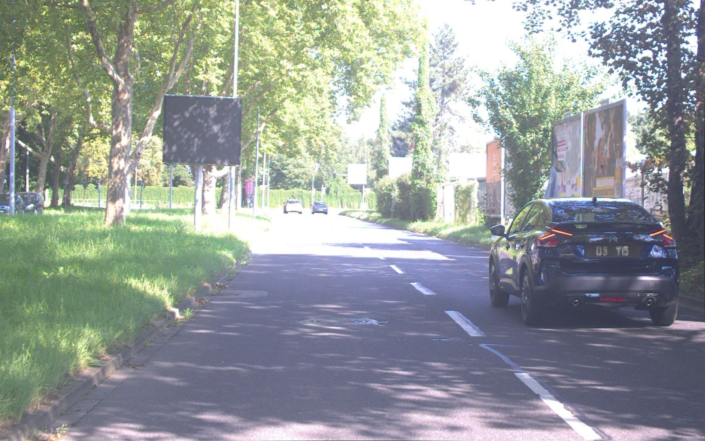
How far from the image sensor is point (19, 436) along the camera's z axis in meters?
7.27

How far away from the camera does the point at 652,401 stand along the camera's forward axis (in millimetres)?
9391

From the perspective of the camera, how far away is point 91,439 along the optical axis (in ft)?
25.2

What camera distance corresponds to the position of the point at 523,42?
37453 mm

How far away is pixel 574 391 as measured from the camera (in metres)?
9.84

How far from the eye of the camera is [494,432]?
804cm

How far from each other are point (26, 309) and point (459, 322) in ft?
17.9

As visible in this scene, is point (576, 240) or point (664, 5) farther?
point (664, 5)

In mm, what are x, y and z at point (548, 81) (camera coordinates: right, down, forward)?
(5486, -3699, 34901)

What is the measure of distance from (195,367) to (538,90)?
25824 mm

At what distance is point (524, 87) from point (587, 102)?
2.13m

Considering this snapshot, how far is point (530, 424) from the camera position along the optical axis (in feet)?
27.5

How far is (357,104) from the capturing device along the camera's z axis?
231ft

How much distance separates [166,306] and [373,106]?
44633mm

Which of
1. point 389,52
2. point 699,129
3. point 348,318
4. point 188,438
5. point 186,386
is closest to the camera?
point 188,438

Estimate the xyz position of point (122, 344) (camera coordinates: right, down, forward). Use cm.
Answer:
(-205, 115, 1133)

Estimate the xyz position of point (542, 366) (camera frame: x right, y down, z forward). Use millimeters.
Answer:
(1708, 1330, 11192)

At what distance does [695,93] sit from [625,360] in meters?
9.11

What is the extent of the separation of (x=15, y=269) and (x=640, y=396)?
29.7ft

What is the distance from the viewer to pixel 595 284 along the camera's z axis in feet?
44.6

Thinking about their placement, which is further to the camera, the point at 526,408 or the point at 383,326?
the point at 383,326

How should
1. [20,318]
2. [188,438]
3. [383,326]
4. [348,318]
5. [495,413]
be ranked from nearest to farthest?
[188,438], [495,413], [20,318], [383,326], [348,318]

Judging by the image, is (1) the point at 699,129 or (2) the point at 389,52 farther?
(2) the point at 389,52
